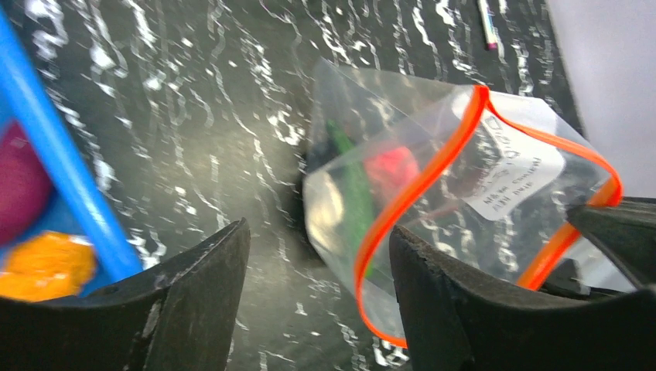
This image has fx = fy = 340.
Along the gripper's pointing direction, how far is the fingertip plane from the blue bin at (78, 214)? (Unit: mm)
33
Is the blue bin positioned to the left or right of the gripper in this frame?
left
